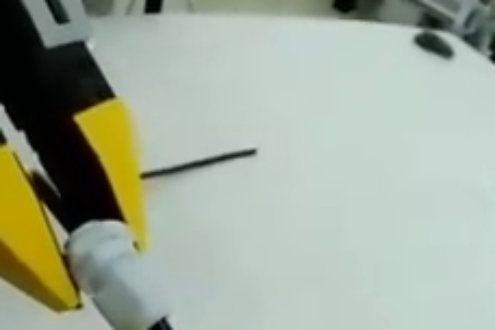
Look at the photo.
estimated width of the gland - 2.0 centimeters
real length of the gland - 3.3 centimeters
camera range to the gland - 11.9 centimeters
